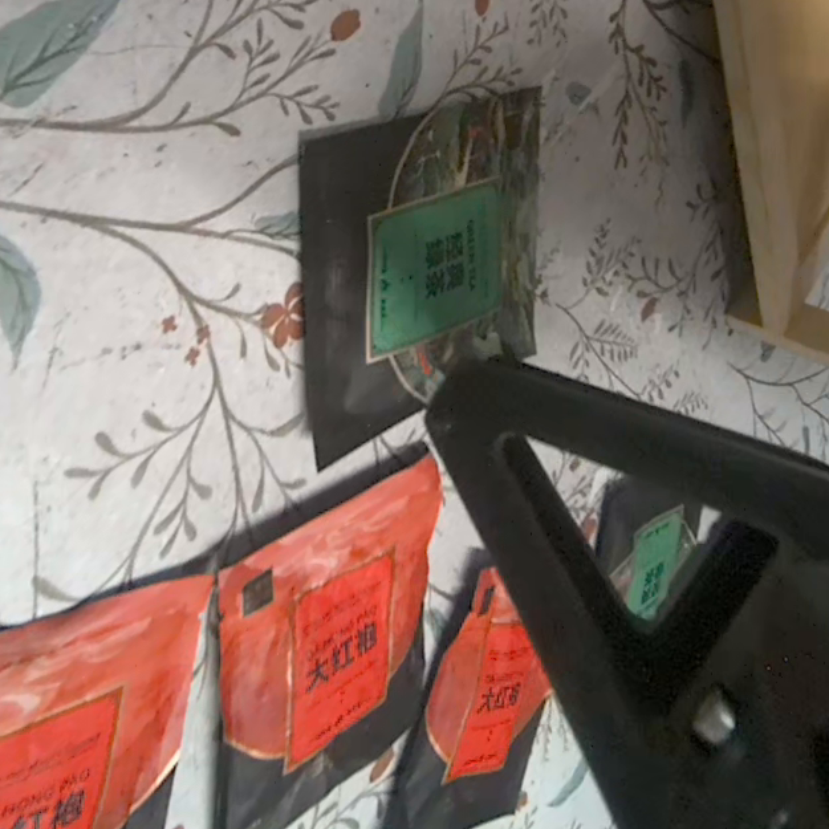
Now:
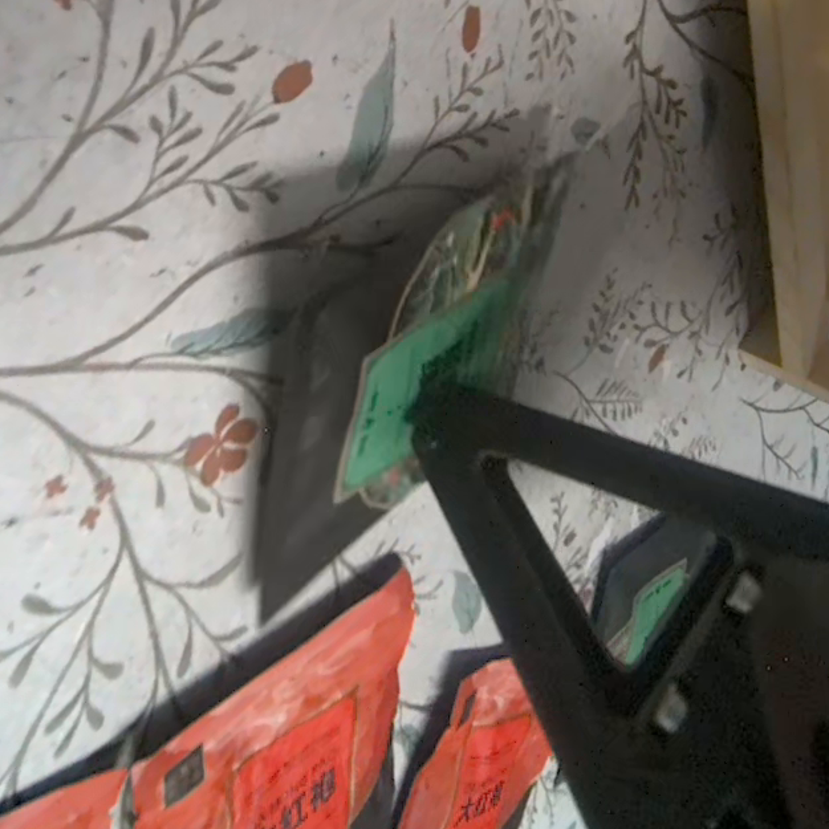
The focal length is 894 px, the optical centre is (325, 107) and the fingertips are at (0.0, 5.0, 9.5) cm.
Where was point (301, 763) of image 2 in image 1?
[349, 609]
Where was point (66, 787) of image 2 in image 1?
[169, 581]
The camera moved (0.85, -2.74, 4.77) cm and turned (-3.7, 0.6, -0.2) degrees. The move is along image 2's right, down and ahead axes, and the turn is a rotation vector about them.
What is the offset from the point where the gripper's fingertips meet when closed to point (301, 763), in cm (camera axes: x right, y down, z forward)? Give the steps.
In image 1: (349, 609)
Lens distortion: small
Corrected for the turn = (349, 609) rotated by (3.7, -0.6, 0.2) degrees = (337, 536)
Disparity in y = 536 - 763 = -227 px
Pixels from centre = 536 - 107 = 429 px
Depth = (focal length × move down - pixels from centre × move ahead) / disparity = (894 × (-2.74) - 429 × 4.77) / (-227) = (-2449.56 - 2046.33) / (-227) = -4495.89 / (-227) = 19.8 cm
Right of the camera ≈ -0.5 cm
Down from the camera ≈ 13.6 cm
From the fingertips = (right, down, depth) - fingertips = (-0.5, 13.6, 19.8) - (0.0, 5.0, 9.5) = (-0.5, 8.6, 10.3) cm
Between the fingers? no
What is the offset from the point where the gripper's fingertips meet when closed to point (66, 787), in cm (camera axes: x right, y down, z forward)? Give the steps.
In image 1: (169, 581)
Lens distortion: small
Corrected for the turn = (169, 581) rotated by (3.7, -0.6, 0.2) degrees = (163, 510)
Disparity in y = 510 - 787 = -277 px
Pixels from centre = 510 - 107 = 403 px
Depth = (focal length × move down - pixels from centre × move ahead) / disparity = (894 × (-2.74) - 403 × 4.77) / (-277) = (-2449.56 - 1922.31) / (-277) = -4371.87 / (-277) = 15.8 cm
Right of the camera ≈ -4.6 cm
Down from the camera ≈ 11.3 cm
From the fingertips = (right, down, depth) - fingertips = (-4.6, 11.3, 15.8) - (0.0, 5.0, 9.5) = (-4.6, 6.3, 6.3) cm
Between the fingers? no
